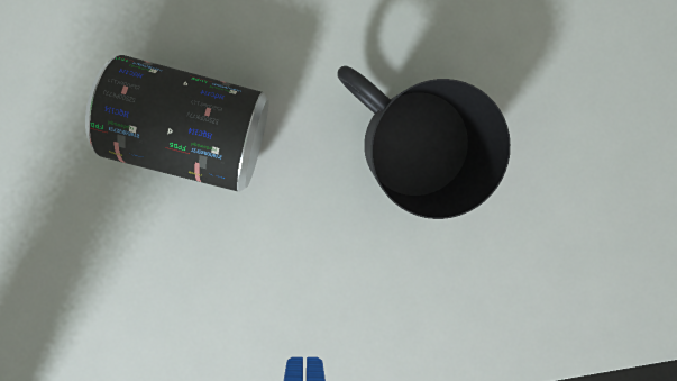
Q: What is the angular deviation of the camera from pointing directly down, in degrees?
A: 9°
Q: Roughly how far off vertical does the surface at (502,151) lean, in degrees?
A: 3°
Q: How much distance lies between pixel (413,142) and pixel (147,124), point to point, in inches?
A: 7.9 in
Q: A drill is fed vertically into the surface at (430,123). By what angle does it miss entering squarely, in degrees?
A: 0°
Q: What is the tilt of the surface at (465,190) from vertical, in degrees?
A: 3°
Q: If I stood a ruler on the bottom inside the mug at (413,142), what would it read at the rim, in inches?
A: 2.9 in
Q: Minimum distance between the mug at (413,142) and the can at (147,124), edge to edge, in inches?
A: 2.0 in
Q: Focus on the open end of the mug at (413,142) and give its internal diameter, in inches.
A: 3.5 in
